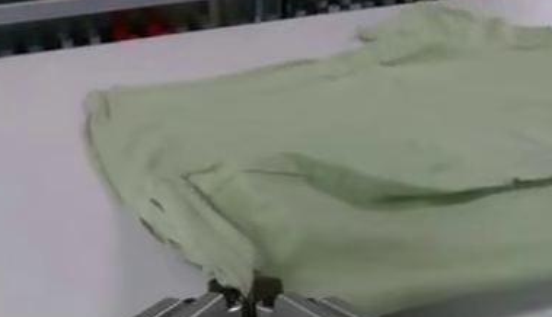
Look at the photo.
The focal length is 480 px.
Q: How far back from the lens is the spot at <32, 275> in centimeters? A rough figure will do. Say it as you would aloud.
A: Twenty-seven centimetres
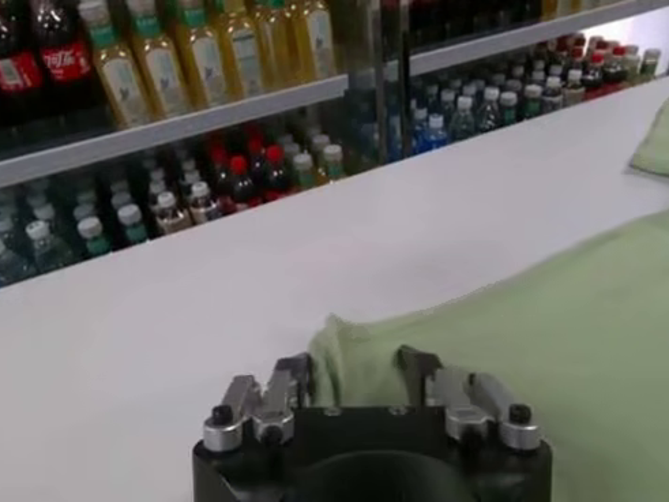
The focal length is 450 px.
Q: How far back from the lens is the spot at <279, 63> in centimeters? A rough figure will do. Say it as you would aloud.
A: Eighty-five centimetres
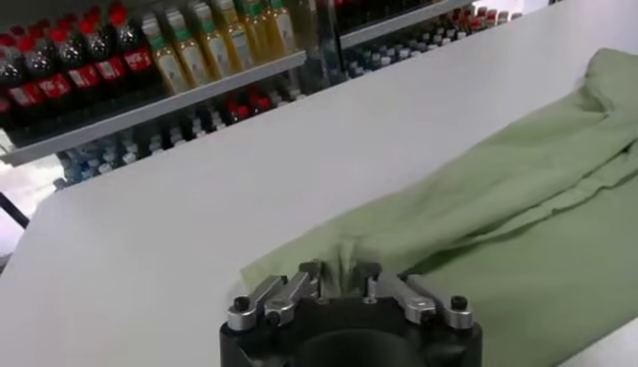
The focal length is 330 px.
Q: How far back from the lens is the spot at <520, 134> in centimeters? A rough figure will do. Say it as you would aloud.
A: Thirty-seven centimetres
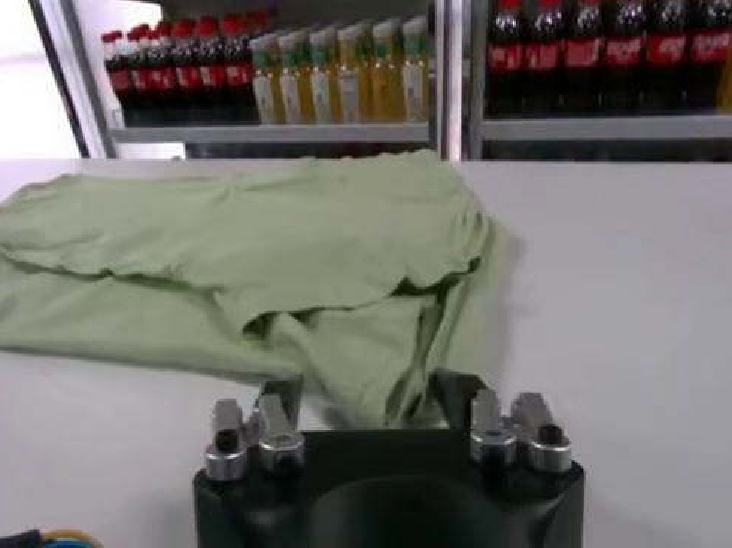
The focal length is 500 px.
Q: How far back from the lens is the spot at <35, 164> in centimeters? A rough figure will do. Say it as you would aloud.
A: Seventy-six centimetres
